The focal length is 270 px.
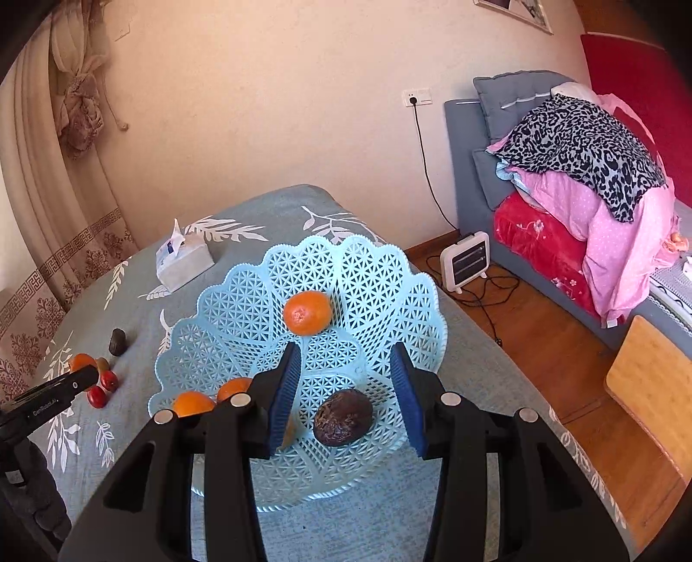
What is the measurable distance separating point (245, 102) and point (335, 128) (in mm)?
431

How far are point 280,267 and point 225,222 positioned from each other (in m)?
0.345

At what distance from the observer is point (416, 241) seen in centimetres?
152.8

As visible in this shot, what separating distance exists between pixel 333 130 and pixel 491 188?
2.756ft

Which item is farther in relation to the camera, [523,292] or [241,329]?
[523,292]

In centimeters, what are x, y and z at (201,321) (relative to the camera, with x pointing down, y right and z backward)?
(3.5, -13.0, -22.0)

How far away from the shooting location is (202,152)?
0.935 m

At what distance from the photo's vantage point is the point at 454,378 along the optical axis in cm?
16.1

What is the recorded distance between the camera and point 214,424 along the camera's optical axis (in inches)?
2.49

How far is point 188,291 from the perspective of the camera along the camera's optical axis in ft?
1.146

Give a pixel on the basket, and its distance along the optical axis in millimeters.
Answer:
[380, 276], 205 millimeters

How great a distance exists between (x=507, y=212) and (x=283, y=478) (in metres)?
1.378

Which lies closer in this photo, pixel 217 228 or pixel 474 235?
pixel 217 228

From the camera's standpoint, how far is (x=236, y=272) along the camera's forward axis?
242 mm

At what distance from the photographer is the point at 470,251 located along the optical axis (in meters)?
1.184

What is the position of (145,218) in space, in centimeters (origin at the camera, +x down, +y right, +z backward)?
(-30.3, -92.1, -96.4)

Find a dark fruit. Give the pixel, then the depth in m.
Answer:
(343, 416), 0.131 m

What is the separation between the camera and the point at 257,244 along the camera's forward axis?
411 mm

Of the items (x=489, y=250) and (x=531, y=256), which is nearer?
(x=531, y=256)
